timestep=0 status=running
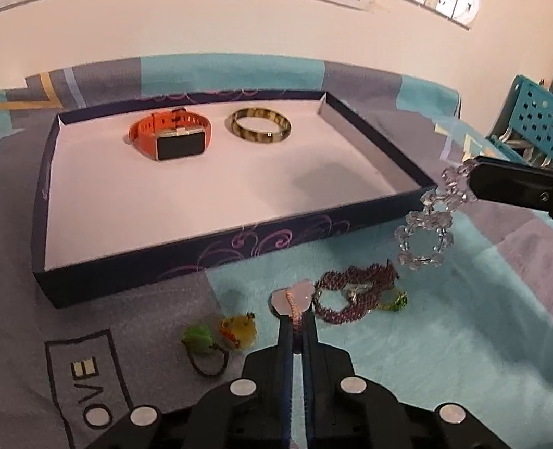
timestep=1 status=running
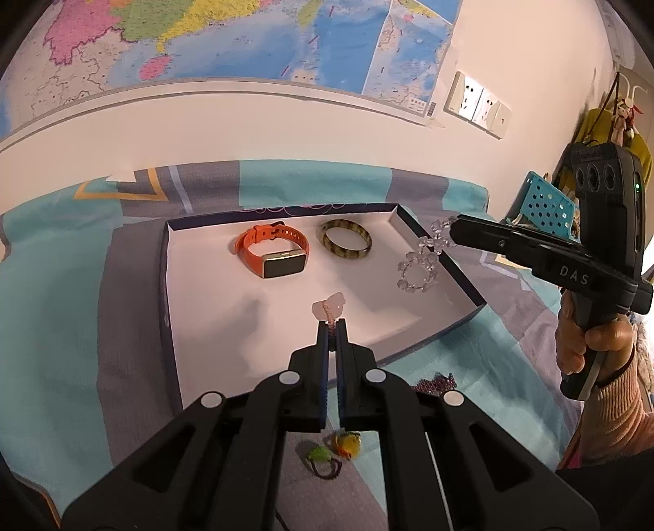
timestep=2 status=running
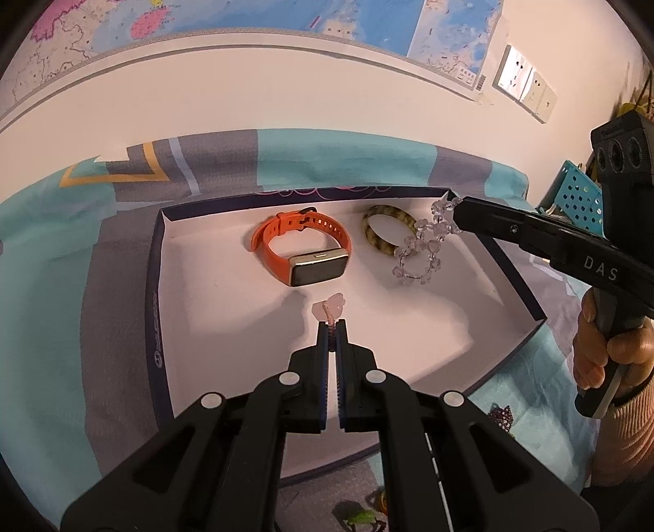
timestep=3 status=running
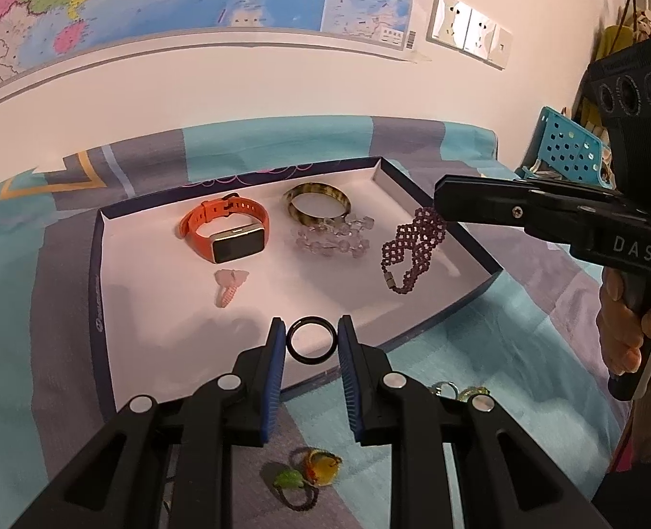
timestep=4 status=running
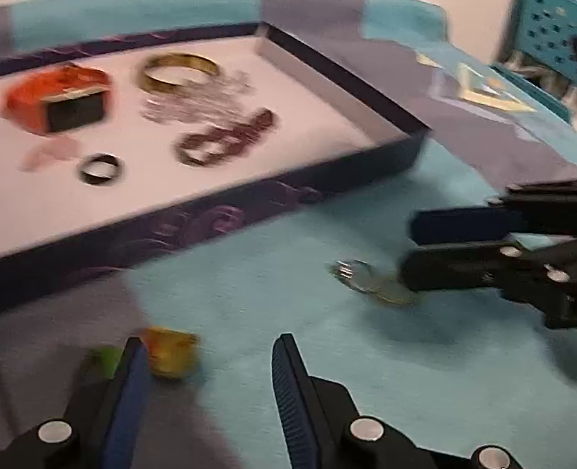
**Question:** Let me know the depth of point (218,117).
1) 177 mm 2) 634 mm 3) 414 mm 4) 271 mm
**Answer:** 4

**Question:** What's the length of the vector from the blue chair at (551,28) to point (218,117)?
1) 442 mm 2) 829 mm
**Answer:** 2

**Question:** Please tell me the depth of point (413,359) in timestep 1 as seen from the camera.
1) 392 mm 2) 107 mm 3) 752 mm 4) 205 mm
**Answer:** 4

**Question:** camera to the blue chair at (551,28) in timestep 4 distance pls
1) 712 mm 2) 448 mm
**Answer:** 1

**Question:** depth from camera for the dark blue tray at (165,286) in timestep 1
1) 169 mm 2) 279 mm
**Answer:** 1

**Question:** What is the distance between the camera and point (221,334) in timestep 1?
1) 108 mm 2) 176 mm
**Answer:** 2

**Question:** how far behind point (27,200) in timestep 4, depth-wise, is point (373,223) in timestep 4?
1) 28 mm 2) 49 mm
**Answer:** 2

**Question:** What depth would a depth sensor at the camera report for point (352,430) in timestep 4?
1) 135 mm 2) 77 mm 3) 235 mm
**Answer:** 2

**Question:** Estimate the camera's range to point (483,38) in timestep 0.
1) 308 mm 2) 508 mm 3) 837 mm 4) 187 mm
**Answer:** 2

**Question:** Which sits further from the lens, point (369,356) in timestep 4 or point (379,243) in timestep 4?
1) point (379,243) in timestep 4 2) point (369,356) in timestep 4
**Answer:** 1

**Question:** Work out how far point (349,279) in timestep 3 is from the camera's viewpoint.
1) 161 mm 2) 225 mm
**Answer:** 2

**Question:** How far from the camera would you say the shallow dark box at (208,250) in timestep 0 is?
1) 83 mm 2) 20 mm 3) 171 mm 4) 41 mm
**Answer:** 3

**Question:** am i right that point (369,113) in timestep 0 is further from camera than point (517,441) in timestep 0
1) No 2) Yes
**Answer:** 2

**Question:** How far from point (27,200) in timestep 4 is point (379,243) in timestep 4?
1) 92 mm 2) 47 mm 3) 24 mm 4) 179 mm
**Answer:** 4

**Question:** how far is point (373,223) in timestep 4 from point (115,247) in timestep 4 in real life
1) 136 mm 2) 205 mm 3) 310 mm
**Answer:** 1

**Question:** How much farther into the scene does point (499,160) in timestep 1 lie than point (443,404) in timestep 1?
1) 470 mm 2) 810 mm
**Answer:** 1

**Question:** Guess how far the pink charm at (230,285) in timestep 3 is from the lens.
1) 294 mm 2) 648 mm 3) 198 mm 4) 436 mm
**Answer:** 3

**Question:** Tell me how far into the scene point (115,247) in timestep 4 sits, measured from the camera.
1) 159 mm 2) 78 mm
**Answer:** 1

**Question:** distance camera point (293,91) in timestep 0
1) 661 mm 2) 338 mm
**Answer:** 2

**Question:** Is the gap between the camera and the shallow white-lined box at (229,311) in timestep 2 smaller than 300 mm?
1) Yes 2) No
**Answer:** 1

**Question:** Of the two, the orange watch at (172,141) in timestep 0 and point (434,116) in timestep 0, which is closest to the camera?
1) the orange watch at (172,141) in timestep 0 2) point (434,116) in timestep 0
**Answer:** 1

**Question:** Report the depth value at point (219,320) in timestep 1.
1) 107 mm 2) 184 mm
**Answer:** 2

